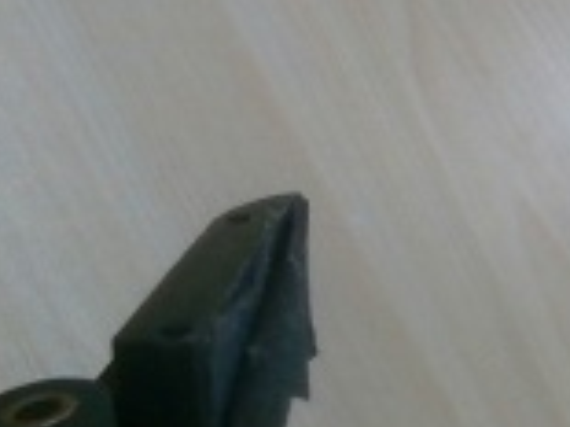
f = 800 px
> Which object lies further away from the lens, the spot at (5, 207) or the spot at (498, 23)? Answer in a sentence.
Seen from the camera, of the spot at (5, 207) and the spot at (498, 23) the further one is the spot at (498, 23).
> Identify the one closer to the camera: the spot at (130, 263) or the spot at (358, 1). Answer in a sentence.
For the spot at (130, 263) versus the spot at (358, 1), closer to the camera is the spot at (130, 263).
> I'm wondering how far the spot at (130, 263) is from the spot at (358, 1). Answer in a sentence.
As the crow flies, the spot at (358, 1) to the spot at (130, 263) is 11.8cm.
